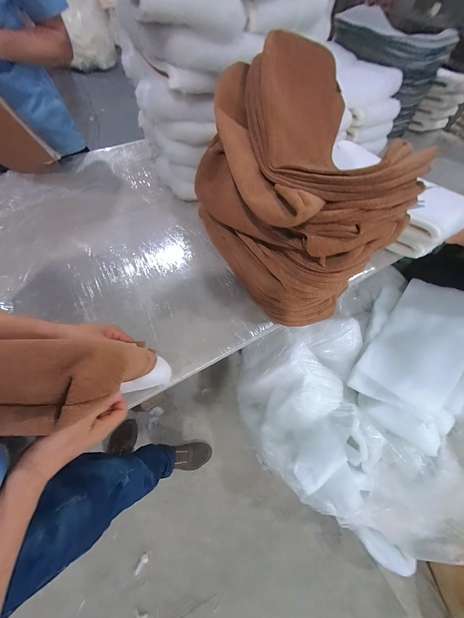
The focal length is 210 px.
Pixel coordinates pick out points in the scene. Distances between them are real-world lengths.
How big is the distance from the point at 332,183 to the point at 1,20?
0.97 meters

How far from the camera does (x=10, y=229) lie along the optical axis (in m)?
0.64

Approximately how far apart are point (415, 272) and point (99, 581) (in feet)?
6.07

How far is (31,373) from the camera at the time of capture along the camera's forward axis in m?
0.25

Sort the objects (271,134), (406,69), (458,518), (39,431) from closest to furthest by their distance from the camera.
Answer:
(39,431) < (271,134) < (458,518) < (406,69)

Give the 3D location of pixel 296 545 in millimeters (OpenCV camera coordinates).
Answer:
(261, 963, 872)

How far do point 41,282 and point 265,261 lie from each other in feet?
1.89

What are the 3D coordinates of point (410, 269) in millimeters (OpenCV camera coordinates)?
(883, -198, 1065)

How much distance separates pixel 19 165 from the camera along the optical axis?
0.74 meters

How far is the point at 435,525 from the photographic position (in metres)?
0.71

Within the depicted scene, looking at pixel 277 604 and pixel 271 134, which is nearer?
pixel 271 134

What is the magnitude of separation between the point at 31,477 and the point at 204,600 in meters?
1.04

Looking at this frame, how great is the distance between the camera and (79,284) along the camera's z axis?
0.56 metres

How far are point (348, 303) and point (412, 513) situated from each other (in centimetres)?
79.3

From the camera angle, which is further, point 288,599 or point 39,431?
point 288,599

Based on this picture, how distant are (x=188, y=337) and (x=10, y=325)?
0.30 m

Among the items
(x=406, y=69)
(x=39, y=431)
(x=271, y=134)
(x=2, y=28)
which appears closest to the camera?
(x=39, y=431)

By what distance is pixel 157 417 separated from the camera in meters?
1.10

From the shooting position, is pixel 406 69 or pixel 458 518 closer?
pixel 458 518

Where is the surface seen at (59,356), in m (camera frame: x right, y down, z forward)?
(-0.211, 0.058, 0.262)

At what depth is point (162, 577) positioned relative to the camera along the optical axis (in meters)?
0.83

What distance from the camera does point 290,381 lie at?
2.538 ft

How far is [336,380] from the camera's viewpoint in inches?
31.15
